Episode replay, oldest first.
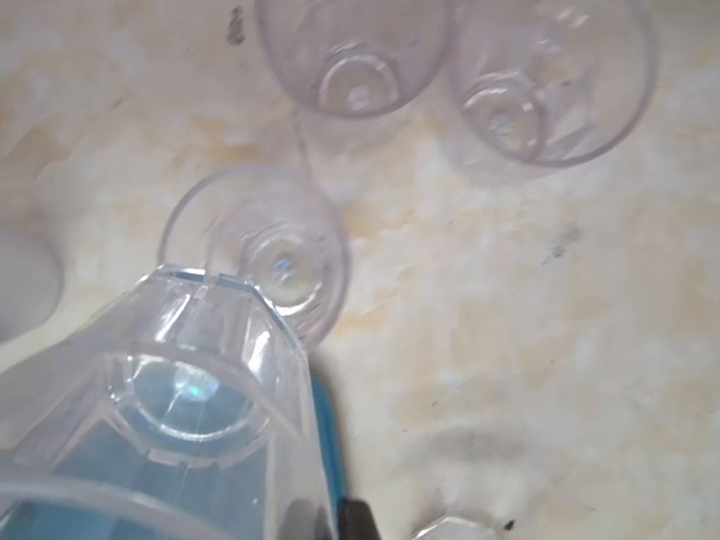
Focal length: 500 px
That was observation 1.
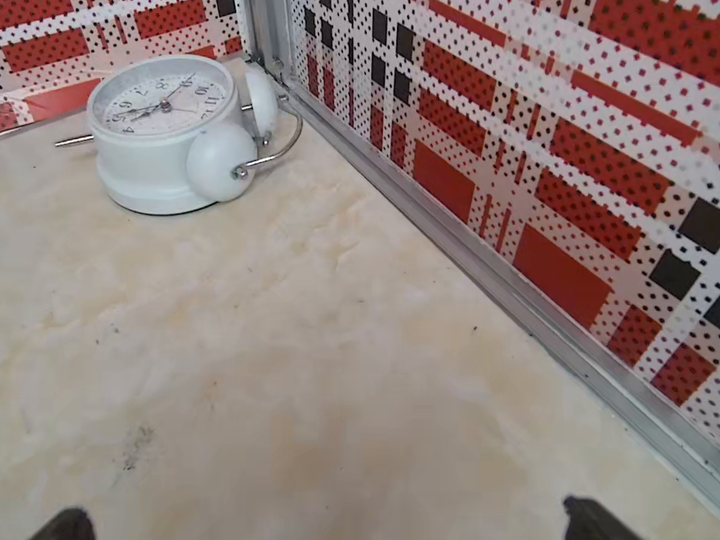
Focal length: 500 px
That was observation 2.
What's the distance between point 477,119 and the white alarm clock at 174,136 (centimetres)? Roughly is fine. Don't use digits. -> Twenty centimetres.
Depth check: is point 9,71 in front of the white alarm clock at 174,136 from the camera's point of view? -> Nope.
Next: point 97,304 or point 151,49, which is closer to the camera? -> Point 97,304.
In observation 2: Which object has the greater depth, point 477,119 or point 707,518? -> Point 477,119.
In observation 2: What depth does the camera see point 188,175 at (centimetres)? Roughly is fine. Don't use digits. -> Thirty-two centimetres.
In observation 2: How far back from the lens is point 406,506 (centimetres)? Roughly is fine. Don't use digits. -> Twenty-three centimetres.
